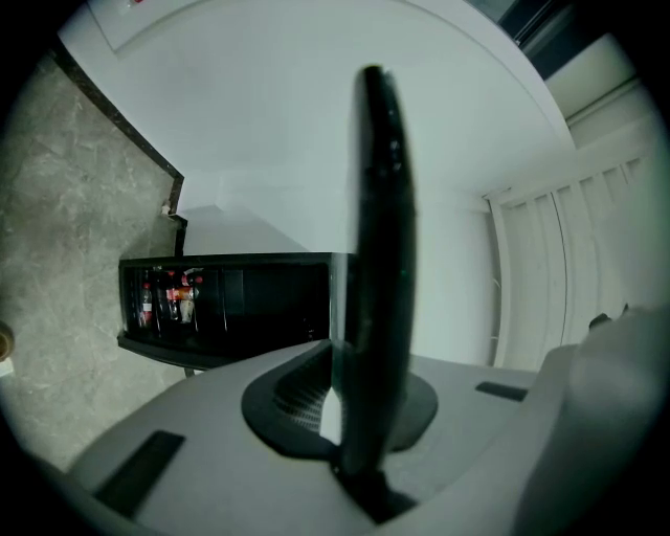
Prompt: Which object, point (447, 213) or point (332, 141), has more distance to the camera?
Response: point (447, 213)

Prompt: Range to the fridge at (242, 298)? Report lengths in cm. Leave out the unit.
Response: 75.8

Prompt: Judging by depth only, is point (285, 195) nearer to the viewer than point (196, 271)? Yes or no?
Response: no

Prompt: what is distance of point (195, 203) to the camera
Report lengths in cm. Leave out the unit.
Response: 75.0

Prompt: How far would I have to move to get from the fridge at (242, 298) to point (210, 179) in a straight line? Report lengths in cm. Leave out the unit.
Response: 77.8

